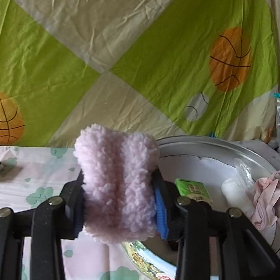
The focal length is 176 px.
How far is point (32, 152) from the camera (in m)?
0.363
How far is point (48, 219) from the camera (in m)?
0.063
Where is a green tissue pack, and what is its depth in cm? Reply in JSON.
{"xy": [193, 190], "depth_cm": 21.8}
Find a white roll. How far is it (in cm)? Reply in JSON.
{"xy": [235, 191], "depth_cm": 21.5}
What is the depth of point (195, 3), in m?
0.274
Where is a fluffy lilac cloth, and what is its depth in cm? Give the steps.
Location: (117, 180)
Endpoints: (83, 183), (151, 184)
Span in the image = √((151 − 83)² + (184 − 183)²) = 68 px
Physical span ≈ 3.7 cm
Depth = focal length × physical span / span in the image = 176 × 3.7 / 68 = 9.6 cm
